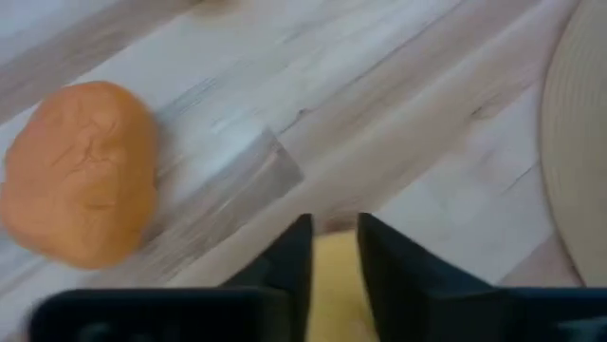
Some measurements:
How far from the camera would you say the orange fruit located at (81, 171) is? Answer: It's roughly 13.4 cm from the lens.
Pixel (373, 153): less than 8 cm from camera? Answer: Nope
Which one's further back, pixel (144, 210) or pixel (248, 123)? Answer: Pixel (248, 123) is further.
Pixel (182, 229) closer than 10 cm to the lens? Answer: Nope
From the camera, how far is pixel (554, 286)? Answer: It's 20.8 cm away.
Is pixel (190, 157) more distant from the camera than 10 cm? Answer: Yep
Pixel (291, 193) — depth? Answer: Close to 19.3 cm.
